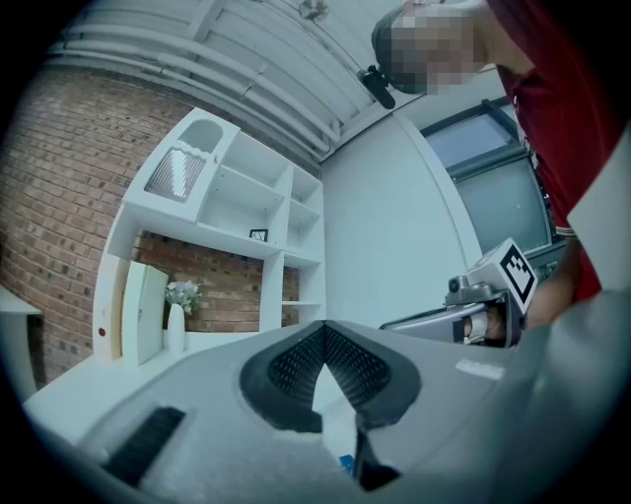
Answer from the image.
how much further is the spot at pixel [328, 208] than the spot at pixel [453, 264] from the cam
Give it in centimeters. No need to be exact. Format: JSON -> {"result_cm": 83}
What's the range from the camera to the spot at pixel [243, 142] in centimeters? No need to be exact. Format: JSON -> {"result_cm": 74}
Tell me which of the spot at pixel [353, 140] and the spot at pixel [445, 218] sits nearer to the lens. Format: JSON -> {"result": "spot at pixel [445, 218]"}
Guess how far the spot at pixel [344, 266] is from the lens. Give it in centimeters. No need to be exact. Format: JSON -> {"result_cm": 117}
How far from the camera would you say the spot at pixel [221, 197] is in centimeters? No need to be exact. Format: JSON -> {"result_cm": 76}
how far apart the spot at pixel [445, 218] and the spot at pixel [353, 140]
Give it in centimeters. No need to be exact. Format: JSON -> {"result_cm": 136}
